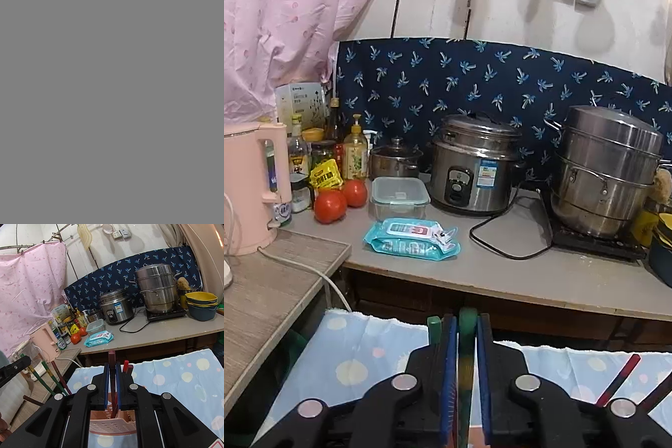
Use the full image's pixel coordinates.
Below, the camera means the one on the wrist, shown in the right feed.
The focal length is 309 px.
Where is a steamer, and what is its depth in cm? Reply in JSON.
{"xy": [609, 178], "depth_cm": 68.2}
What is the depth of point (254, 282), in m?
0.441
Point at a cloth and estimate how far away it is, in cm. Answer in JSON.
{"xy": [346, 358], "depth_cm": 39.8}
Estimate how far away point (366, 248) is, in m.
0.645
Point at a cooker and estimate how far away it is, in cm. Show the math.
Location: (473, 178)
Endpoints: (464, 214), (479, 118)
Size in pixels = sqrt((479 - 464)^2 + (214 - 118)^2) = 97 px
Real size: about 26.5 cm
Distance from the camera = focal length * real size / size in pixels = 309 * 26.5 / 97 = 84.4 cm
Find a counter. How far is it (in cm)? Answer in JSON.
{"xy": [566, 278], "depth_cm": 66.4}
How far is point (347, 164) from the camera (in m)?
0.912
